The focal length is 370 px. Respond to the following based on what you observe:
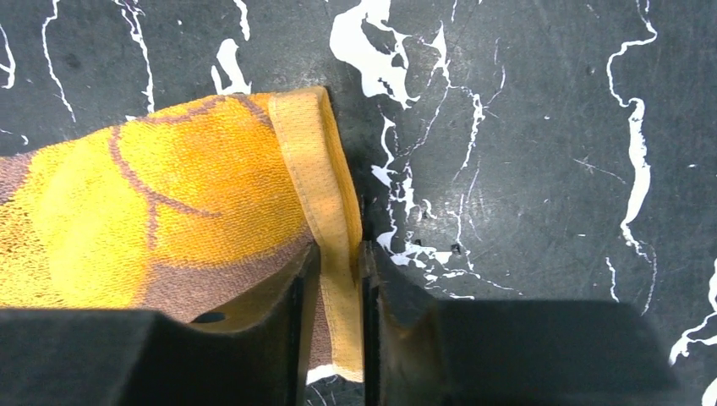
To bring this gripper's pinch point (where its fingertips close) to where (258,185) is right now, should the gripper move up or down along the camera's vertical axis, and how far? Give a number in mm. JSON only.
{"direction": "up", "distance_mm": 25}

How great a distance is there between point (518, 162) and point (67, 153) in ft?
0.543

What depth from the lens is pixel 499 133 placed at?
0.137m

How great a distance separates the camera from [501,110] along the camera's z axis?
134 mm

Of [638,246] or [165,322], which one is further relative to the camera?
[638,246]

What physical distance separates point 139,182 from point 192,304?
0.050 metres

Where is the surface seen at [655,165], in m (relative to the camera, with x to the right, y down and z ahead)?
(0.113, -0.016, 0.138)

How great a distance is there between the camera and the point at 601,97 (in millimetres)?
132

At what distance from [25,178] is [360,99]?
0.125m

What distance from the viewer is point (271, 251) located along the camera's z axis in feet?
0.453

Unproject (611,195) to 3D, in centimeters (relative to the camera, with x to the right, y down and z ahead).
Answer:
(9.9, -0.4, 14.2)

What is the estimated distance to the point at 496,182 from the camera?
14.2cm

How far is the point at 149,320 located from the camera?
3.3cm

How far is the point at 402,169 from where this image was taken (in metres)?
0.142

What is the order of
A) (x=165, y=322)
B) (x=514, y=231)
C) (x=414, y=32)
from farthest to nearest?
(x=514, y=231) > (x=414, y=32) > (x=165, y=322)

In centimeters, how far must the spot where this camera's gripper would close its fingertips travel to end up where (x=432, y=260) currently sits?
3.9

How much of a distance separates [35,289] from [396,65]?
161 mm

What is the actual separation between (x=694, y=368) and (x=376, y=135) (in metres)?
0.179

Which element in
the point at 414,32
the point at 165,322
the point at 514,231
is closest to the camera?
the point at 165,322

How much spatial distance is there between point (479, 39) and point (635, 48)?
0.055m

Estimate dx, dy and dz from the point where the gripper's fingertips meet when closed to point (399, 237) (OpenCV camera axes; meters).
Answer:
(0.025, -0.005, 0.001)

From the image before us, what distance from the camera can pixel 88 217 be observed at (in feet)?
0.426

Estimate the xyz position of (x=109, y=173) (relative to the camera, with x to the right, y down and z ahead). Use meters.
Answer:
(-0.086, -0.011, 0.126)

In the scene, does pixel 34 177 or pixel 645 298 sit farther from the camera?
pixel 645 298

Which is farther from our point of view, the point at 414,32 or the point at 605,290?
the point at 605,290

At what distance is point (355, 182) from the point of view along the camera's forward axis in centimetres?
14.4

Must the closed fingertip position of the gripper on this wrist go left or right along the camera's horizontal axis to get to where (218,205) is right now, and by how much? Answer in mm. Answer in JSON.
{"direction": "left", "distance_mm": 41}
